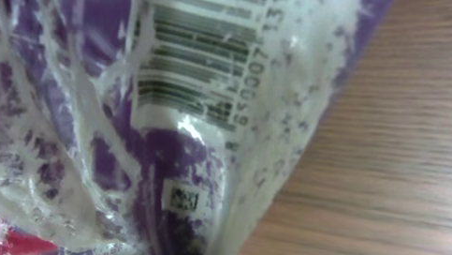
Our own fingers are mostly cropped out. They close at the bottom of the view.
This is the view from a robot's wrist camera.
Give the two-axis move, ignoring depth, that centers the gripper on the purple-red pack.
Answer: 0.008 metres left; 0.056 metres up
tcp to the purple-red pack along the approach axis, how far
Answer: 0.027 metres
